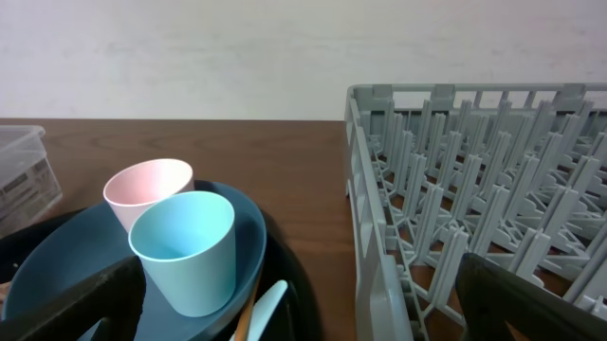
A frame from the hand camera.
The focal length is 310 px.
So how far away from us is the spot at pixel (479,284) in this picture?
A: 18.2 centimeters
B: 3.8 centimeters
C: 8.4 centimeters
C

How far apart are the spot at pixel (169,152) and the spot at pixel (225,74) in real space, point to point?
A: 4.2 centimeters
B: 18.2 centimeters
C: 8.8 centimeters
B

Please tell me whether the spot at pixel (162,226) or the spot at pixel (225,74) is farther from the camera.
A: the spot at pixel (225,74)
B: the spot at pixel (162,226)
A

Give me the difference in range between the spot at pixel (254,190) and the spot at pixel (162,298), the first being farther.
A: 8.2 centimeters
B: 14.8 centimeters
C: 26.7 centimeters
B

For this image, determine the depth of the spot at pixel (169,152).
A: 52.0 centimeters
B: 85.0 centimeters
A

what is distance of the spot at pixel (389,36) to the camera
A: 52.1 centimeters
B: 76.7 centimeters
A

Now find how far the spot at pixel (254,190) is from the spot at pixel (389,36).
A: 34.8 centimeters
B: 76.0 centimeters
A

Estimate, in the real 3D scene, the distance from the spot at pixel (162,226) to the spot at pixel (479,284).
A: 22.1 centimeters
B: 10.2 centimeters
A

